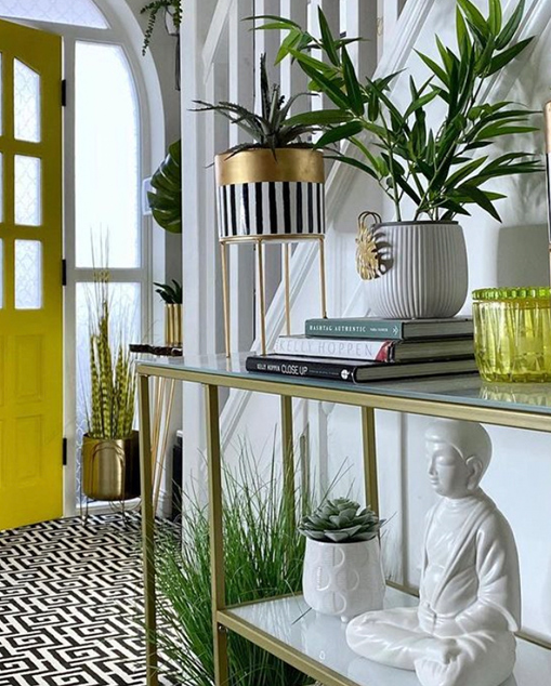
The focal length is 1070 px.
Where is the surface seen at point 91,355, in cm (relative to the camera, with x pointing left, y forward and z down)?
(84, 491, 6)

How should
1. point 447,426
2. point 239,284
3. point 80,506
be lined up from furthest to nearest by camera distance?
1. point 80,506
2. point 239,284
3. point 447,426

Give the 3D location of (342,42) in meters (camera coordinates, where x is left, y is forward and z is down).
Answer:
(-0.11, 1.72, -0.49)

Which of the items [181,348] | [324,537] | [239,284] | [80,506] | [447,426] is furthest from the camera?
[80,506]

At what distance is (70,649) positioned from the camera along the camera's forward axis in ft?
10.0

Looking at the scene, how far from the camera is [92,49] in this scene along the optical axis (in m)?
5.03

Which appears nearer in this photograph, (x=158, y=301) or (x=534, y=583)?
(x=534, y=583)

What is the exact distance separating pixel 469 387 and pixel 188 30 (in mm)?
1774

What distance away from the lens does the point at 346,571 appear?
1744mm

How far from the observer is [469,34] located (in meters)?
1.76

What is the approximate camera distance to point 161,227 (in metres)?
4.89

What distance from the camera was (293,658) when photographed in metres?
1.60

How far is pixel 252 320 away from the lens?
107 inches

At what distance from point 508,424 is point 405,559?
992 millimetres

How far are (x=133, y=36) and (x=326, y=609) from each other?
12.7ft

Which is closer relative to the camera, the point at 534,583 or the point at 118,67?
the point at 534,583

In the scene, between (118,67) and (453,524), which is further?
(118,67)

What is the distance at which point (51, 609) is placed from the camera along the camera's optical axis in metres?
3.43

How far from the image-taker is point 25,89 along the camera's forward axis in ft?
15.2

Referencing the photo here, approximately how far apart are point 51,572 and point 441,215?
2.50 meters

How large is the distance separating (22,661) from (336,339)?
1872 mm

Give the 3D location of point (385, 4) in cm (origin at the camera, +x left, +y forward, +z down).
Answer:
(-22, 209, -67)

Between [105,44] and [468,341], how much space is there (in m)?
3.99
